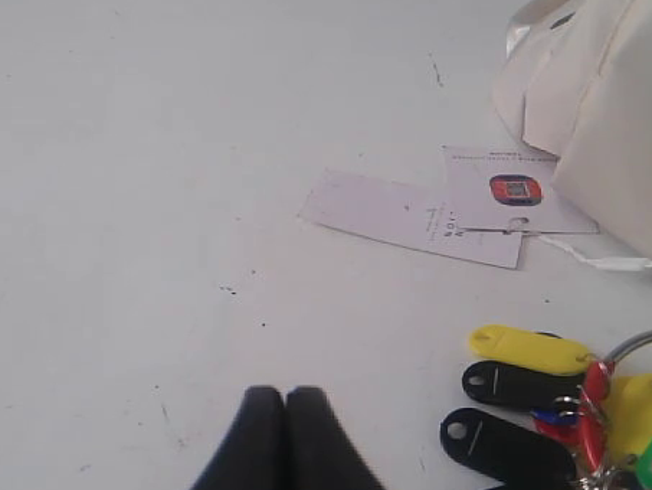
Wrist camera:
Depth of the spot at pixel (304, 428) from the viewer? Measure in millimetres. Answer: 99
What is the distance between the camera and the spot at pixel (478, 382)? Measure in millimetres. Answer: 287
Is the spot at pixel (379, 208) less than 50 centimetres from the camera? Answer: Yep
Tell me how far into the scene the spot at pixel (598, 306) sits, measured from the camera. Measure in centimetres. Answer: 32.6
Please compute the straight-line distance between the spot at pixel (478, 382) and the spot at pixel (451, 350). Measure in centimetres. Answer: 2.3
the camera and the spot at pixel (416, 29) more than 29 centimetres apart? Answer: Yep
